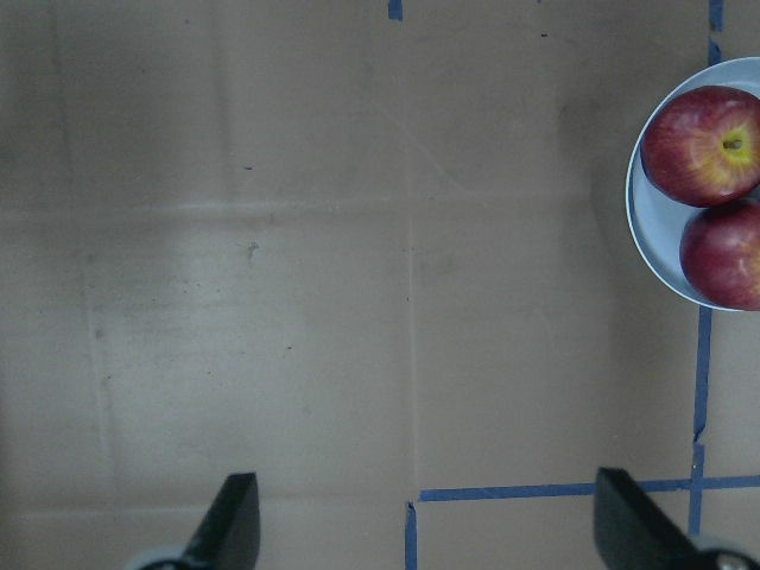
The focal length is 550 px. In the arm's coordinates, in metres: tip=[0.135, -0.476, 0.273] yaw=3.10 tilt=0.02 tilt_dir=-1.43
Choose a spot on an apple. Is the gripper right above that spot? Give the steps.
Apple: pixel (701, 145)
Spot straight below the gripper: (400, 333)
Error right in the picture ≈ 0.191 m
Error up in the picture ≈ 0.129 m
Picture right, in the arm's axes = (cos(yaw), sin(yaw)) = (cos(3.10), sin(3.10)) = (-0.999, 0.042)
Picture up, in the arm's axes = (-sin(yaw), cos(yaw)) = (-0.042, -0.999)
Move = error right × picture right + error up × picture up = 0.191 × (-0.999, 0.042) + 0.129 × (-0.042, -0.999) = (-0.196, -0.121) m
New position = tip + move = (0.135, -0.476) + (-0.196, -0.121) = (-0.061, -0.597) m
Distance to move = √((-0.196)² + (-0.121)²) = 0.230 m
Lined up (within 0.02 m)? 0.230 ≥ 0.02, so no
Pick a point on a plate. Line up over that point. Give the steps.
Plate: pixel (658, 219)
Spot straight below the gripper: (400, 333)
Error right in the picture ≈ 0.195 m
Error up in the picture ≈ 0.084 m
Picture right, in the arm's axes = (cos(yaw), sin(yaw)) = (cos(3.10), sin(3.10)) = (-0.999, 0.042)
Picture up, in the arm's axes = (-sin(yaw), cos(yaw)) = (-0.042, -0.999)
Move = error right × picture right + error up × picture up = 0.195 × (-0.999, 0.042) + 0.084 × (-0.042, -0.999) = (-0.198, -0.076) m
New position = tip + move = (0.135, -0.476) + (-0.198, -0.076) = (-0.063, -0.552) m
Distance to move = √((-0.198)² + (-0.076)²) = 0.212 m
Already lined up (within 0.02 m)? 0.212 ≥ 0.02, so no
